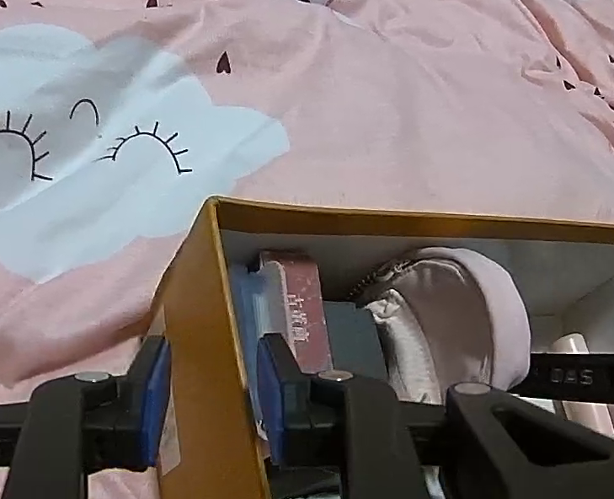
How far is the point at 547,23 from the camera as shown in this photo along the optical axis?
27.70 inches

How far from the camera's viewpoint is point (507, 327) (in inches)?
9.37

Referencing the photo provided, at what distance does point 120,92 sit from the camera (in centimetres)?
37.6

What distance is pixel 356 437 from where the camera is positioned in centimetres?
8.7

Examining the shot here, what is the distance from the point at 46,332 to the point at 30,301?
17 millimetres

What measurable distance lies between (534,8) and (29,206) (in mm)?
655

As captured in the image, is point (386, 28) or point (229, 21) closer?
point (229, 21)

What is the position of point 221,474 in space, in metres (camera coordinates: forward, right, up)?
(0.190, -0.026, -0.072)

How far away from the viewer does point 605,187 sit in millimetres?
462

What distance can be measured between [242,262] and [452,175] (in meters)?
0.204

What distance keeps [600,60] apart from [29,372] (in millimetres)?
682

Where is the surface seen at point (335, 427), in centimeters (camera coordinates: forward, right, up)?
(10.3, 0.5, -3.0)

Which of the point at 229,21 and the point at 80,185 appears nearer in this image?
the point at 80,185

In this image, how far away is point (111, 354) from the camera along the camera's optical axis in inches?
11.42

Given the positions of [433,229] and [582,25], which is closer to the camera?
[433,229]

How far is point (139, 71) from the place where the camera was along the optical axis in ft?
1.266

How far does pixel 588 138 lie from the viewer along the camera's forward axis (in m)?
0.516
